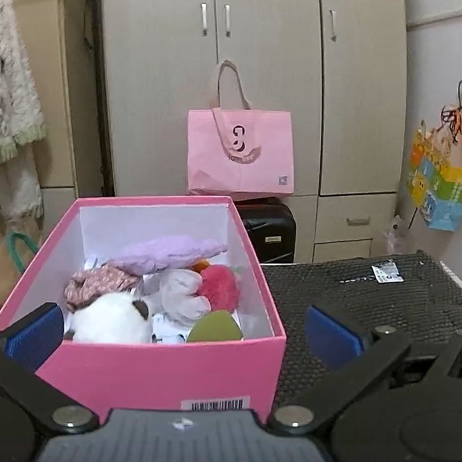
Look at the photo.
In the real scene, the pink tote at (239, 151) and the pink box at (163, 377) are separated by 92.3 centimetres, point to point.
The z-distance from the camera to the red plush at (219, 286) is 40.9 centimetres.
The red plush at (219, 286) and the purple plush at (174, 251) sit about 6.2 centimetres from each other.
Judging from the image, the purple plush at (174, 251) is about 12.6 centimetres long.
